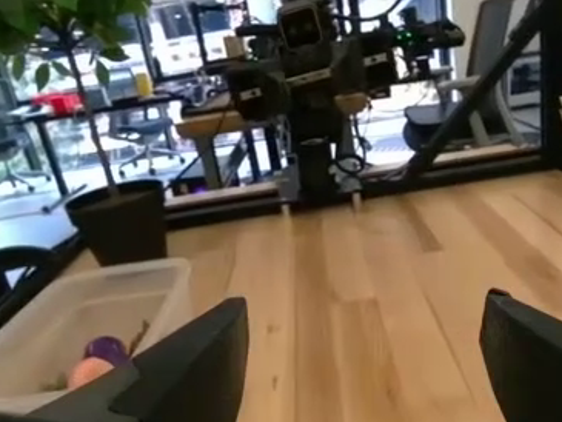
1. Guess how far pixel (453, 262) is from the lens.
about 50.9 centimetres
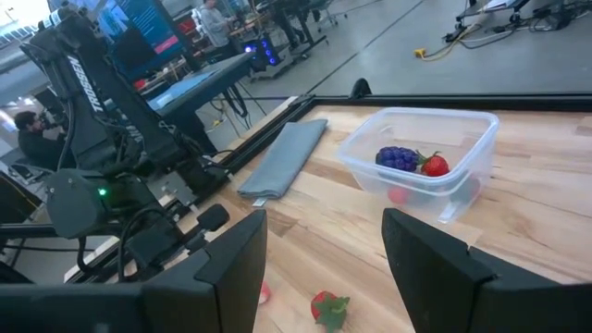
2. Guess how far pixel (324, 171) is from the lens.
about 55.7 centimetres
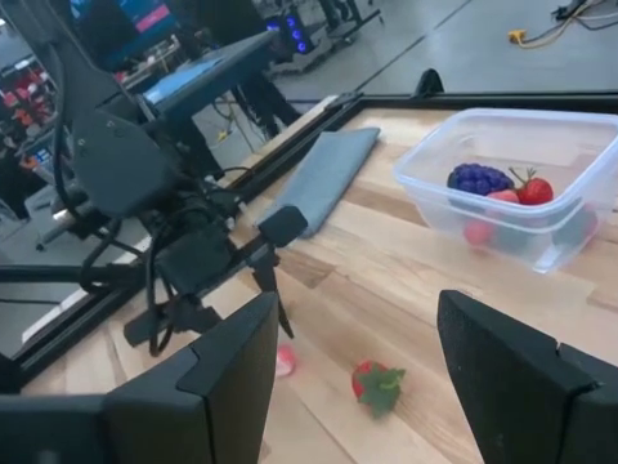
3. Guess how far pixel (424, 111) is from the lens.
about 67.8 centimetres
